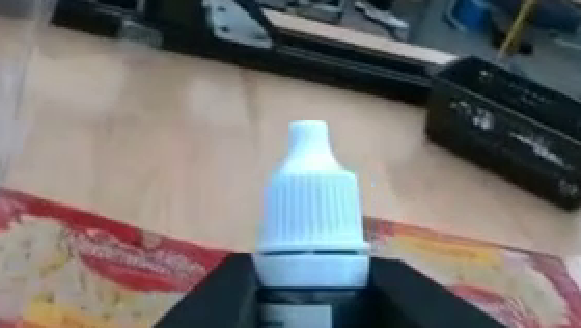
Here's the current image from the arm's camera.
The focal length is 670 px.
Estimate the distance that separates the small dropper bottle at pixel [310, 306] and the surface at [239, 283]. Report lengths in cm. Tell me briefly. Around 1.0 centimetres, point to point.
How much more distant from the viewpoint is the surface at [100, 57] than the small dropper bottle at pixel [310, 306]? Report lengths in cm. Tell me briefly. The surface at [100, 57] is 41.1 centimetres farther back.
Estimate the distance from the camera to the surface at [239, 283]. Report lengths in cm. Tell me briefly. About 9.1 centimetres.
please estimate depth for the surface at [65, 65]
Report lengths in cm. Tell me briefly. About 47.4 centimetres from the camera.
The surface at [65, 65] is how far from the surface at [106, 135]? Report lengths in cm. Tell me briefly. Estimated: 10.1 centimetres.
distance the surface at [204, 86] and the surface at [204, 48]
Report lengths in cm. Tell me briefly. Just about 5.8 centimetres.
Can you estimate how far the surface at [100, 57] is from the surface at [310, 65]? Report lengths in cm. Tell me briefly. I'd say 18.0 centimetres.
